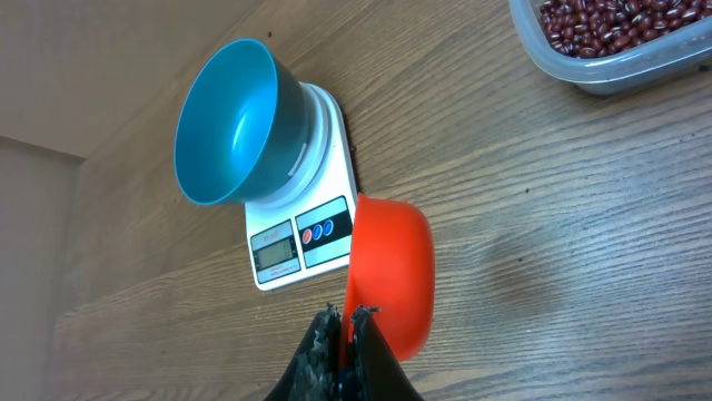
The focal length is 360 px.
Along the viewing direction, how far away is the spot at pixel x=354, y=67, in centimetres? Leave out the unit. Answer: 39.9
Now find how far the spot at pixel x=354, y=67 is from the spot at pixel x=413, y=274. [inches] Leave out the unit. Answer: 13.0
